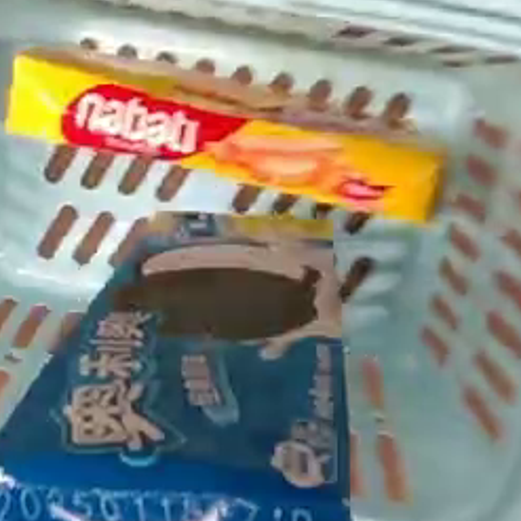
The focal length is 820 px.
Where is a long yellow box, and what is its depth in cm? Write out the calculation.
Pixel: (254, 136)
Edge pixels: (14, 81), (440, 177)
Apparent size = √((440 − 14)² + (177 − 81)²) = 437 px
Actual size ≈ 19.5 cm
Depth = focal length × actual size / apparent size = 820 × 19.5 / 437 = 36.6 cm
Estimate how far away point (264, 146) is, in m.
0.363
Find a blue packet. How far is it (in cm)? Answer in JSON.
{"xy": [165, 517], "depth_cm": 11.6}
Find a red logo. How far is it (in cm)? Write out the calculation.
Pixel: (114, 117)
Edge pixels: (65, 109), (225, 135)
Apparent size = √((225 − 65)² + (135 − 109)²) = 162 px
Actual size ≈ 7.3 cm
Depth = focal length × actual size / apparent size = 820 × 7.3 / 162 = 37.0 cm
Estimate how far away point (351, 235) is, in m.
0.474
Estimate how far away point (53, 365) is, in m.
0.150
